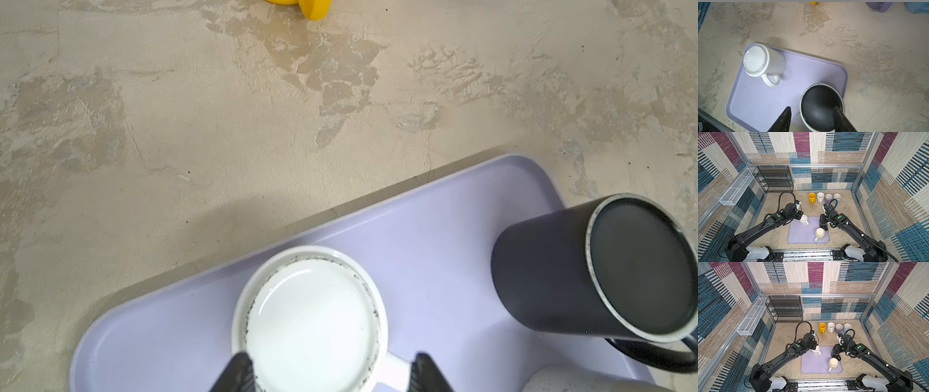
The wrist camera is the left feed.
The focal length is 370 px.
| tool tip to the white mug at (314, 330) along axis | 7.3 centimeters |
